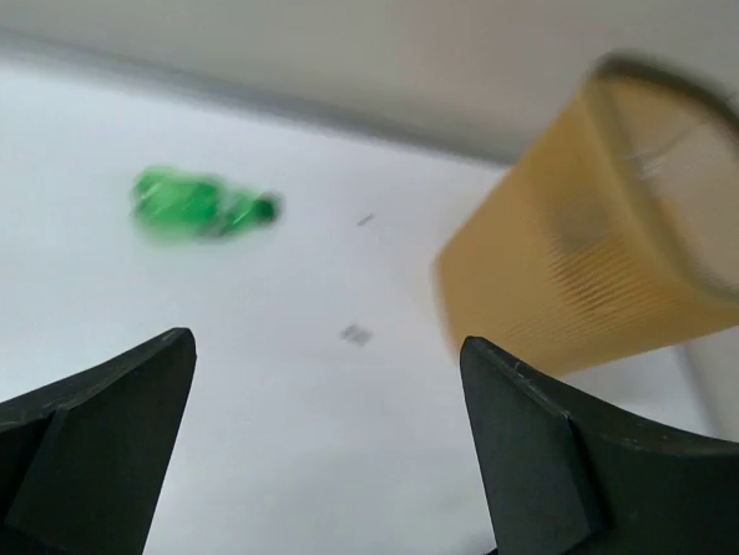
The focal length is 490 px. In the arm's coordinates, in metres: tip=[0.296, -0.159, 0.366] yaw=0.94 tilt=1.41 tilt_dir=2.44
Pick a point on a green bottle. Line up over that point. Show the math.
Green bottle: at (197, 206)
Spot straight below the gripper: (193, 487)
Error right in the image ≈ -0.042 m
Error up in the image ≈ 0.266 m
Image right, in the arm's axes = (cos(yaw), sin(yaw)) = (cos(0.94), sin(0.94)) = (0.590, 0.808)
Image up, in the arm's axes = (-sin(yaw), cos(yaw)) = (-0.808, 0.590)
Move = error right × image right + error up × image up = -0.042 × (0.590, 0.808) + 0.266 × (-0.808, 0.590) = (-0.240, 0.123) m
Goal = tip + move = (0.296, -0.159) + (-0.240, 0.123) = (0.056, -0.036) m
Length of the move = √((-0.240)² + 0.123²) = 0.270 m
Lined up before the move (within 0.02 m)? 0.270 ≥ 0.02, so no
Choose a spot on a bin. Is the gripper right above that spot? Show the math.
Bin: at (582, 272)
Spot straight below the gripper: (193, 487)
Error right in the image ≈ 0.270 m
Error up in the image ≈ 0.158 m
Image right, in the arm's axes = (cos(yaw), sin(yaw)) = (cos(0.94), sin(0.94)) = (0.590, 0.808)
Image up, in the arm's axes = (-sin(yaw), cos(yaw)) = (-0.808, 0.590)
Move = error right × image right + error up × image up = 0.270 × (0.590, 0.808) + 0.158 × (-0.808, 0.590) = (0.032, 0.311) m
Goal = tip + move = (0.296, -0.159) + (0.032, 0.311) = (0.328, 0.152) m
Length of the move = √(0.032² + 0.311²) = 0.313 m
Lined up (within 0.02 m)? 0.313 ≥ 0.02, so no
